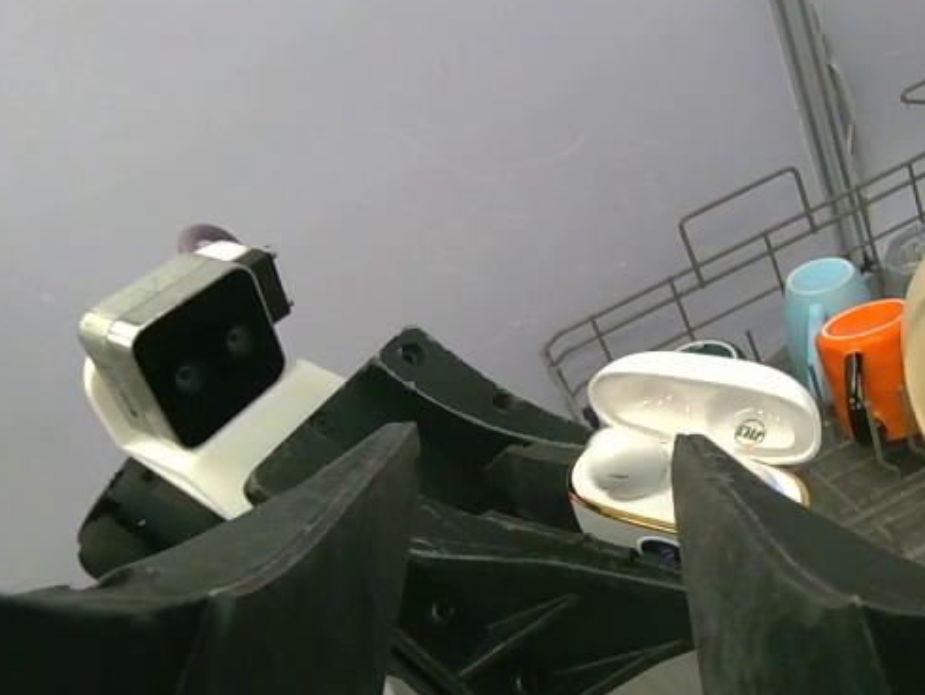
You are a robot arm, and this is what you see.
Prompt: What lateral offset do the fingertips have to make up to be aligned with the cream egg-shaped plastic charging case at x=748, y=405 in meters? Digits only. Use signs: + is left.
Response: -0.043

Prompt: Estimate how much forward motion is left before the fingertips draw even with the white earbud. Give it in meters. Digits only.
Response: 0.007

Prompt: Which way, and how far, should the hand shift sideways to be centered on the white earbud in meters? Digits only. Count left as positive.
Response: -0.018

